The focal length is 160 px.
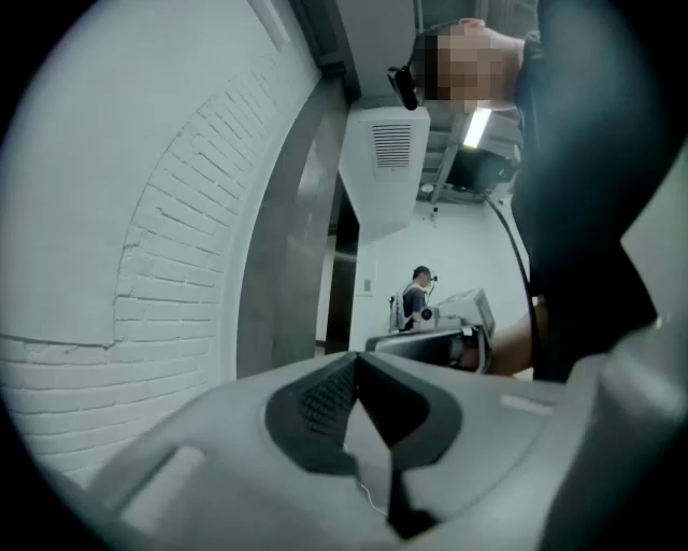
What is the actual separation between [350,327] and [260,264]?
2.857 m

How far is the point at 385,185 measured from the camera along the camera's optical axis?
2189mm

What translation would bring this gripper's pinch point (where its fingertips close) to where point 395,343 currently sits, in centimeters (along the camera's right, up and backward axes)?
(3.3, -0.8, -2.4)

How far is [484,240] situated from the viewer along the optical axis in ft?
10.436

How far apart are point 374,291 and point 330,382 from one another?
10.842ft

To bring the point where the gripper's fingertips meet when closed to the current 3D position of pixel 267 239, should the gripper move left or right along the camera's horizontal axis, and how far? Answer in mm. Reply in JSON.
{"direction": "left", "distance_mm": 355}

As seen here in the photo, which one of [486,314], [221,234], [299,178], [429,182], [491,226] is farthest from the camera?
[491,226]

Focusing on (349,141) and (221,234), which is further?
(349,141)

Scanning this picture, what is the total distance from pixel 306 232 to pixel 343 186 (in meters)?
1.842

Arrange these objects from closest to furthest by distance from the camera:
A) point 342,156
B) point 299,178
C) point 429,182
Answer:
point 299,178, point 342,156, point 429,182

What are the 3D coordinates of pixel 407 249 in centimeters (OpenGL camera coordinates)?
(130.1, 54.5, -342.0)

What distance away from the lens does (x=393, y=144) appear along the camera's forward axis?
1441mm

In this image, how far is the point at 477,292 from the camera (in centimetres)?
18.0

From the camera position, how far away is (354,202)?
267.9 cm

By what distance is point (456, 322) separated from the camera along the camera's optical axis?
0.176 meters

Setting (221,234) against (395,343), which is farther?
(221,234)

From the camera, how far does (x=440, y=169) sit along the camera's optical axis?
7.692 feet

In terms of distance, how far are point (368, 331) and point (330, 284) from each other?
4.106ft

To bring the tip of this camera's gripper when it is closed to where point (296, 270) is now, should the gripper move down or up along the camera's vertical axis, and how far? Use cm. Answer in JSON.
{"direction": "up", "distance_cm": 6.8}

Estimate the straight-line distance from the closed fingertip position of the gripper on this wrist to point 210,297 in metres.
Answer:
0.668

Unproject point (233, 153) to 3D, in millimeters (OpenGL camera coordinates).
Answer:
(-487, 512, -508)

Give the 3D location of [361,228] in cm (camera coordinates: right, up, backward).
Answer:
(29.9, 103.4, -361.6)

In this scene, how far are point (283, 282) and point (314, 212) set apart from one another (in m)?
0.426

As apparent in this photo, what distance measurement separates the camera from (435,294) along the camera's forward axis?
3155mm

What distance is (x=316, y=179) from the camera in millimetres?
802

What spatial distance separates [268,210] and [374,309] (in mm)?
2905
